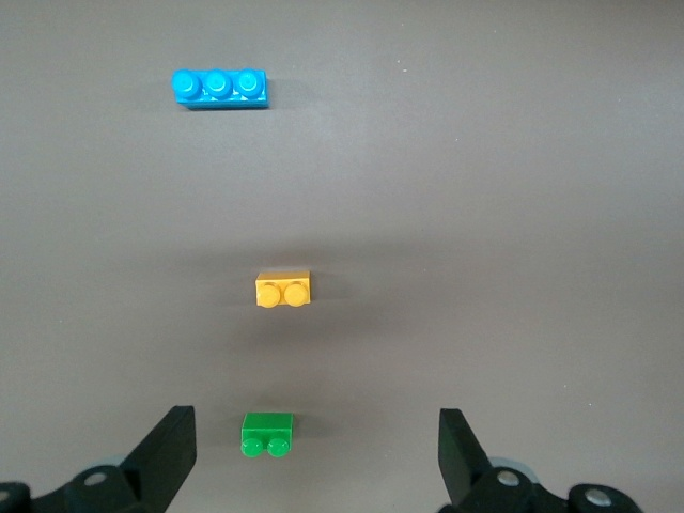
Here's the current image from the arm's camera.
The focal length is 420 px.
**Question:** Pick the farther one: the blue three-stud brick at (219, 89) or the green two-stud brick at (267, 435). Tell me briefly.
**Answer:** Looks like the green two-stud brick.

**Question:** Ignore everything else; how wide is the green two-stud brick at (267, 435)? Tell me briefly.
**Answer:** Just about 6.4 cm.

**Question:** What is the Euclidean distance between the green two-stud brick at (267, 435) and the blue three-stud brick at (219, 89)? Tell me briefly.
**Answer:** Estimated: 41.0 cm.

